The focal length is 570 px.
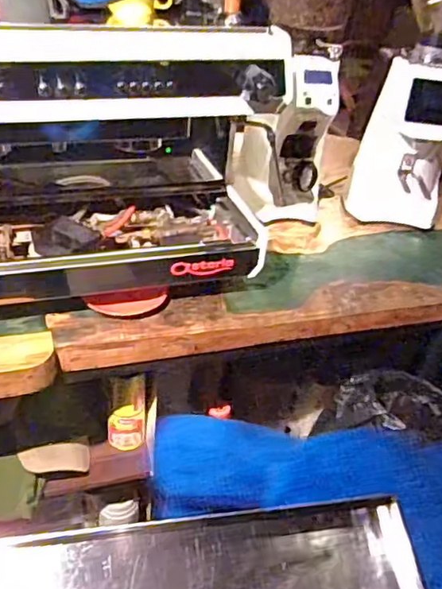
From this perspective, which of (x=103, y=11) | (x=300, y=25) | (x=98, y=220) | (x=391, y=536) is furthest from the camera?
(x=300, y=25)

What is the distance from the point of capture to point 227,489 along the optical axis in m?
0.65

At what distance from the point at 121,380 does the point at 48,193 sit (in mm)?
424

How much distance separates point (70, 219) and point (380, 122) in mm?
750

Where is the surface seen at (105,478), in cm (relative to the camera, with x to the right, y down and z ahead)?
(-25.2, 40.1, 119.9)

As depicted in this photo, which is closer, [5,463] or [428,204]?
[5,463]

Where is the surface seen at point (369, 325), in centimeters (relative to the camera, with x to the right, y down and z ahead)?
(30.0, 6.5, 117.1)

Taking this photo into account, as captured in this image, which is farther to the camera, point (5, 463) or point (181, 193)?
point (181, 193)

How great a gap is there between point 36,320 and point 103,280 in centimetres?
14.2

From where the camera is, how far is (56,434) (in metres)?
1.18

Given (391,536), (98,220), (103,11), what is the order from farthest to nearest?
(98,220) > (103,11) > (391,536)

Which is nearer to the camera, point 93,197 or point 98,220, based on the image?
point 98,220

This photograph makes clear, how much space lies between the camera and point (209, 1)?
0.95 meters

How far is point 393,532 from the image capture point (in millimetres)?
370

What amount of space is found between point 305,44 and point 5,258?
0.75 metres

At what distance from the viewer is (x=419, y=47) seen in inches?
50.04

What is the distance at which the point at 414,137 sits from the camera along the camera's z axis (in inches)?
51.19

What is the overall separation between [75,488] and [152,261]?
53.6cm

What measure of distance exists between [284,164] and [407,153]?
0.28 meters

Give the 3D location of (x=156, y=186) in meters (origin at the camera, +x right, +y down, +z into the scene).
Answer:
(-0.146, -0.238, 1.279)

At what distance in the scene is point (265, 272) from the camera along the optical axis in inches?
46.86

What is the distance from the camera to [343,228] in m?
1.36

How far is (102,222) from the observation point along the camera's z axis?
3.575 feet
